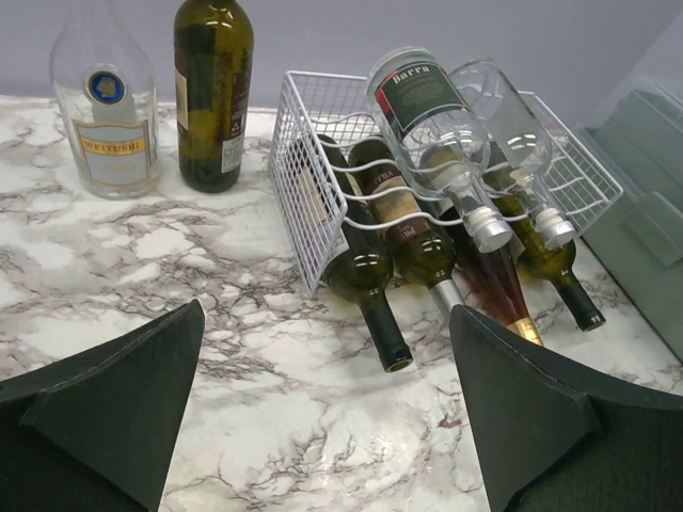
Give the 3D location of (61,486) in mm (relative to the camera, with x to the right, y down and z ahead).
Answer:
(-52, 41, 76)

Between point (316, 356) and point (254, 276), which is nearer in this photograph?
point (316, 356)

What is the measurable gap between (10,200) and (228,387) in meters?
0.31

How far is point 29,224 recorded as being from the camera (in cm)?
42.2

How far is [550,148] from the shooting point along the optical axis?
1.492 ft

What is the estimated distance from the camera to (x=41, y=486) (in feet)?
0.23

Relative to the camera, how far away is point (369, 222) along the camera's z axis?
0.44 m

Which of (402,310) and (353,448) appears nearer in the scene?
(353,448)

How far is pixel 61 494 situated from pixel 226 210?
449 mm

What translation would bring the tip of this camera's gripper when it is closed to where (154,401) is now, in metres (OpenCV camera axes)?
(-0.044, 0.019, -0.038)

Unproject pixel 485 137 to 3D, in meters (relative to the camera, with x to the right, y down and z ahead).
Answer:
(0.137, -0.122, 0.408)

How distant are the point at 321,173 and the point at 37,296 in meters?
0.28

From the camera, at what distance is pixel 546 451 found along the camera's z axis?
8.0cm

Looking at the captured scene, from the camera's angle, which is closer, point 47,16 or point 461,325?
point 461,325

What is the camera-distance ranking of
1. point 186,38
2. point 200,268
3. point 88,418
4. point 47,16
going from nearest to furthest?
point 88,418 < point 186,38 < point 200,268 < point 47,16

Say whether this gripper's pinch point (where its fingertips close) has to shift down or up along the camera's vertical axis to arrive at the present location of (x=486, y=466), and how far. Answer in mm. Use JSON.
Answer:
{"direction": "down", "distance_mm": 37}

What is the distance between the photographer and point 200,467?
0.33 meters

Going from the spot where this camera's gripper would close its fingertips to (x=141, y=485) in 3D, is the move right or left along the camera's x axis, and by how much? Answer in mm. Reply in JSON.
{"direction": "left", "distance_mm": 45}

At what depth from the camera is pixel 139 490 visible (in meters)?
0.10

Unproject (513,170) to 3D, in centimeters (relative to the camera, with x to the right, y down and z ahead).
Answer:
(18.0, -9.7, 44.5)

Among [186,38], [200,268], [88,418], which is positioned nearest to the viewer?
[88,418]

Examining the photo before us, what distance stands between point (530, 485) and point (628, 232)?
24.55 inches

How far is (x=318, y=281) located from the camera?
0.43m

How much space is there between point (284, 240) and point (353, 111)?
1.040ft

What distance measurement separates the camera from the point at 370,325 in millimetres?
403

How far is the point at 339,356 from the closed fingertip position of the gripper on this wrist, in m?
0.29
